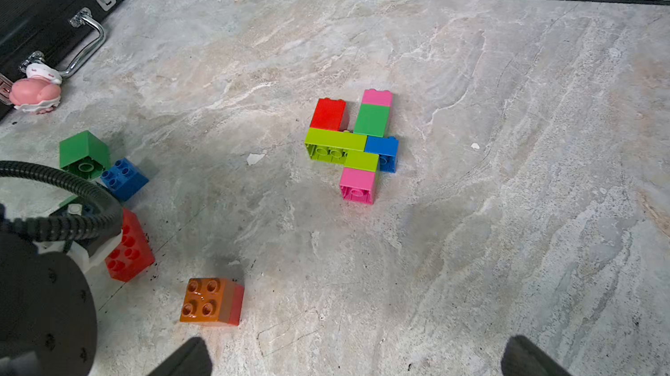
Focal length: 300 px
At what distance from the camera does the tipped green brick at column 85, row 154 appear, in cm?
33.8
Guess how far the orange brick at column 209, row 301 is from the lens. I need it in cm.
23.9
